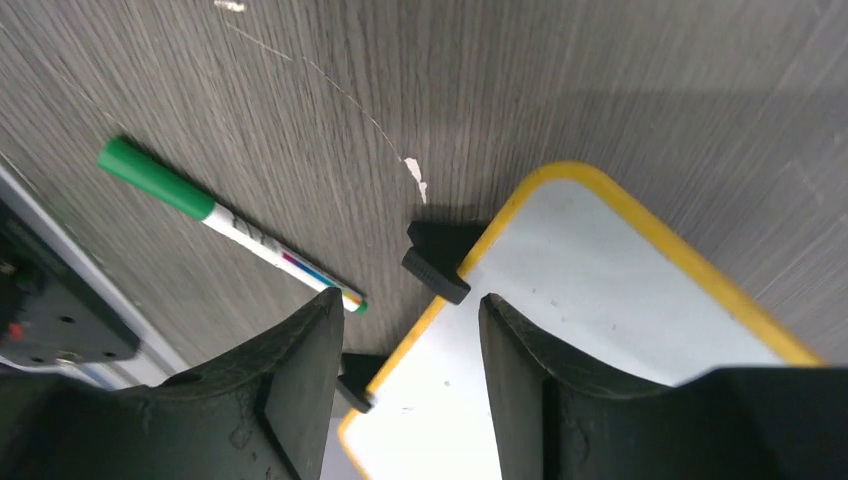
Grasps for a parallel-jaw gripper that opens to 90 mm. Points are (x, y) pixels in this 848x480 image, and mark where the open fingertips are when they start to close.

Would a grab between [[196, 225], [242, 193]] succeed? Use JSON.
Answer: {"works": true}

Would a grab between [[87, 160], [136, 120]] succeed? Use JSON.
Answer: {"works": false, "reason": "off_balance"}

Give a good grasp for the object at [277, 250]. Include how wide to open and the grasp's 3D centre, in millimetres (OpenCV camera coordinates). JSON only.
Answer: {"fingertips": [[222, 238], [266, 208]], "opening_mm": 30, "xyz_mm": [-77, -9, 189]}

